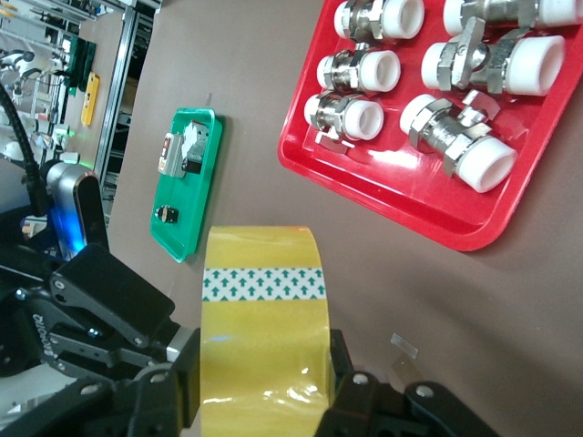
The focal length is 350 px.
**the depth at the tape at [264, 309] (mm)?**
About 139 mm

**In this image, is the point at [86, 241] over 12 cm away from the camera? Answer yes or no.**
Yes

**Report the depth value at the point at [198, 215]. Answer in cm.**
About 74.4 cm

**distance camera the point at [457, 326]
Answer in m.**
About 0.315 m

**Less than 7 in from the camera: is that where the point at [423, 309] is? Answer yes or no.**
No

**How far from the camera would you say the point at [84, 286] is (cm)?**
About 22.4 cm

